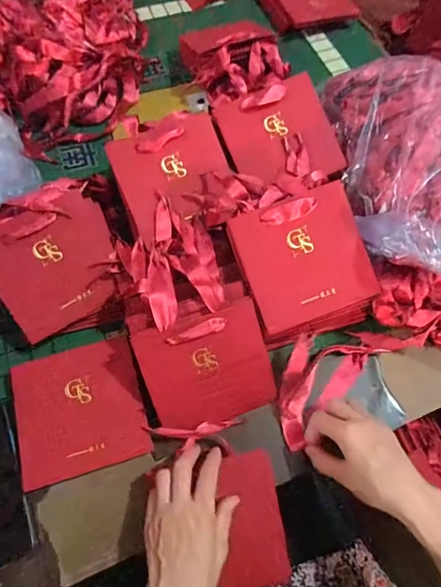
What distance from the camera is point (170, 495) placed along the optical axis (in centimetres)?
38.6

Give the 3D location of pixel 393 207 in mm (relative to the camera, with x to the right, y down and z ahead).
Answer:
(200, -100, 457)

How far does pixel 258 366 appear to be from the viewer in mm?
459

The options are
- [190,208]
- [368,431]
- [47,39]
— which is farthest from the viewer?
[47,39]

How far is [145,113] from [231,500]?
1.925ft

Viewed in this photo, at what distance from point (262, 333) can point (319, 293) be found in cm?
7.9

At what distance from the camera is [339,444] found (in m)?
0.405

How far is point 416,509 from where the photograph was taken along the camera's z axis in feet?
1.160

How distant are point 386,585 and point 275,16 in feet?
3.088

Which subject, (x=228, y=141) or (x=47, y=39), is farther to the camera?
(x=47, y=39)

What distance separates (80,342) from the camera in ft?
1.683

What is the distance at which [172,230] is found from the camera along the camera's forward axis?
491mm

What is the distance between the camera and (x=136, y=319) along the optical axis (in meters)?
0.442

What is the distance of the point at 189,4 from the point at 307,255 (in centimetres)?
65.5

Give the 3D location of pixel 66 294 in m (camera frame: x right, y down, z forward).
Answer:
(-0.188, 0.001, 0.479)

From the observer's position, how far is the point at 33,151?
61.3 centimetres

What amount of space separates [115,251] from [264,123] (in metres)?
0.261

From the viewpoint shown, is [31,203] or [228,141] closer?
[31,203]

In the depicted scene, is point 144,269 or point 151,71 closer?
point 144,269

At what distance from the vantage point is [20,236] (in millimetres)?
455

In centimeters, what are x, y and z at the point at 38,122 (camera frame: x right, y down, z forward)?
(-28.8, -27.0, 62.3)

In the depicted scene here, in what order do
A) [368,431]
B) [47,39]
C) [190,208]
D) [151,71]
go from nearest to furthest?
[368,431] < [190,208] < [47,39] < [151,71]

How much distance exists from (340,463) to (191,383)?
0.576ft
